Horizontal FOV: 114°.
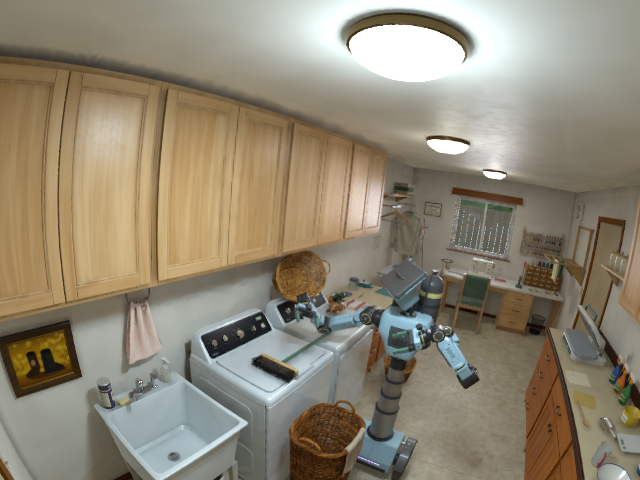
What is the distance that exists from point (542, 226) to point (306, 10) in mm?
5402

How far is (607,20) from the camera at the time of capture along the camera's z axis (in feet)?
1.138

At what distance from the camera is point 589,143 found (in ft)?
4.138

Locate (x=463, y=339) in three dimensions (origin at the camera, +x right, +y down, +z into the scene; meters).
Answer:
(2.112, 1.465, 4.252)

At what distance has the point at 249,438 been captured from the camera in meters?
1.613

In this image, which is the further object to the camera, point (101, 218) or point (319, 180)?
point (319, 180)

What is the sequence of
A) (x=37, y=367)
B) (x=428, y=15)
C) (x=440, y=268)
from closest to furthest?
(x=428, y=15)
(x=37, y=367)
(x=440, y=268)

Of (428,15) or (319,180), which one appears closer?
(428,15)

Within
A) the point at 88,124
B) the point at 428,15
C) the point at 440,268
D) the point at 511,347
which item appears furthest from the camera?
the point at 440,268

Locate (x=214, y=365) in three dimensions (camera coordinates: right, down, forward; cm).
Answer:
(-61.5, 73.2, 170.8)

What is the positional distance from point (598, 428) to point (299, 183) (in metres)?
2.503

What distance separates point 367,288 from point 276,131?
2.503m

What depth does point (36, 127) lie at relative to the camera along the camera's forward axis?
2.432 feet

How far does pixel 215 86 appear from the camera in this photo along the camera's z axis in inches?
54.78

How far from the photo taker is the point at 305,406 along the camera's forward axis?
183.1cm

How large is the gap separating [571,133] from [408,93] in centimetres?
89.0

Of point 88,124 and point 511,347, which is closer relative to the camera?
point 88,124

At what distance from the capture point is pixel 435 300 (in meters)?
1.774

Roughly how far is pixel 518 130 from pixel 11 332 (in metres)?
2.742

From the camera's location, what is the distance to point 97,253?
3.449 feet

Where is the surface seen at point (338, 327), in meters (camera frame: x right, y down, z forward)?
(0.117, 0.554, 1.981)

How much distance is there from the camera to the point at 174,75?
118.7cm

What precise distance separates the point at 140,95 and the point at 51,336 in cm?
118.3
